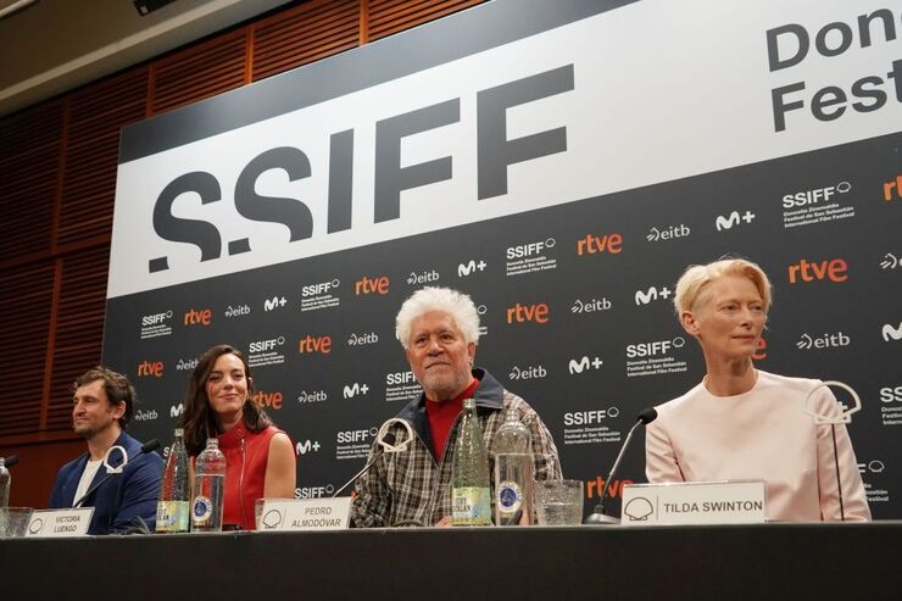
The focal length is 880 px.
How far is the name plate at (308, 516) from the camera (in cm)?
168.0
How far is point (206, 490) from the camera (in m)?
1.978
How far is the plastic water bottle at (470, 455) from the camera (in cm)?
175.1
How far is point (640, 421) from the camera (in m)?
1.494
